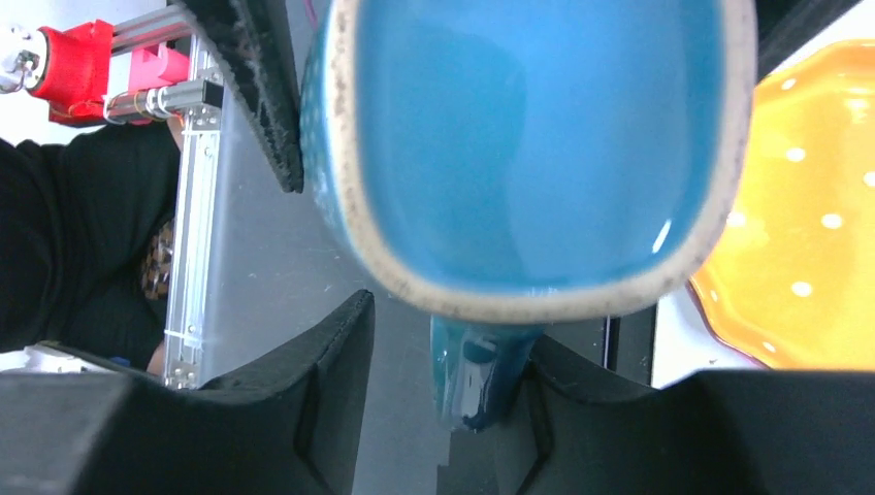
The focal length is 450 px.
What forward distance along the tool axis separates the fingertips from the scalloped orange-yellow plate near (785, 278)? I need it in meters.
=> 0.066 meters
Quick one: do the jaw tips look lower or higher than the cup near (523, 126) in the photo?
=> Lower
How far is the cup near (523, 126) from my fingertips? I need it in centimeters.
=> 10.3 centimeters
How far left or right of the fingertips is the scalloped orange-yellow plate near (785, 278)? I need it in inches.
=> Right 8.0 inches
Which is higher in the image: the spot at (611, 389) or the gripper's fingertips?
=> The gripper's fingertips
